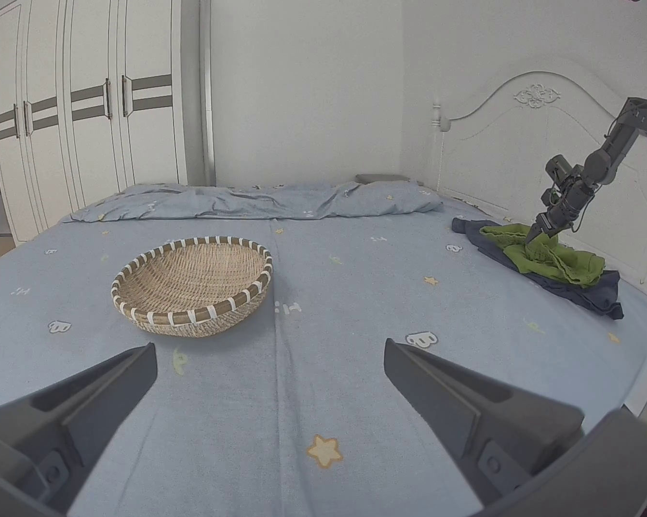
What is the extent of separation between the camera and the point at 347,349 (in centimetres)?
36.8

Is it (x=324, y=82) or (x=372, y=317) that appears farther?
(x=324, y=82)

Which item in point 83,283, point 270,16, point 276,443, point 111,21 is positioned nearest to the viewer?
point 276,443

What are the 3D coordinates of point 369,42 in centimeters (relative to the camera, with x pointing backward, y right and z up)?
(-153.4, 43.7, 163.3)

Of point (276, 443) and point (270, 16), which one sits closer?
point (276, 443)

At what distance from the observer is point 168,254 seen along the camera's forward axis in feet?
1.489

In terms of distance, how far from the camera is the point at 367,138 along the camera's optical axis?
187.8 centimetres

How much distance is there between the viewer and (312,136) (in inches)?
69.47

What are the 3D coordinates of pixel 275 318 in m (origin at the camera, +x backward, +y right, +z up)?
(-0.405, -0.077, -0.100)

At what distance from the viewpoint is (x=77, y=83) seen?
754 millimetres

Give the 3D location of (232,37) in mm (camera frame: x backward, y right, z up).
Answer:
(-1275, -581, 1565)

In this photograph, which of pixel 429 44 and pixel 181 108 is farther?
pixel 429 44

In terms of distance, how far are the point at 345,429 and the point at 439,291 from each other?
0.361m

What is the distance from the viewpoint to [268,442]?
0.750ft

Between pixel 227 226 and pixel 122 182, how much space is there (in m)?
0.961

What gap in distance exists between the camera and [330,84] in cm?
161.9

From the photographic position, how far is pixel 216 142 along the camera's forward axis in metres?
1.599

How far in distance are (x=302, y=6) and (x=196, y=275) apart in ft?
6.714

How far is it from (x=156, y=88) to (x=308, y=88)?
1080 mm

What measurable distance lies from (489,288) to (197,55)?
6.570 feet

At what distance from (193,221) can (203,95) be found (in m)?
1.243

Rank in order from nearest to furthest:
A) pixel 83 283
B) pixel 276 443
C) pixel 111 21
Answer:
pixel 276 443, pixel 83 283, pixel 111 21

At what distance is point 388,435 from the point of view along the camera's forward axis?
9.89 inches
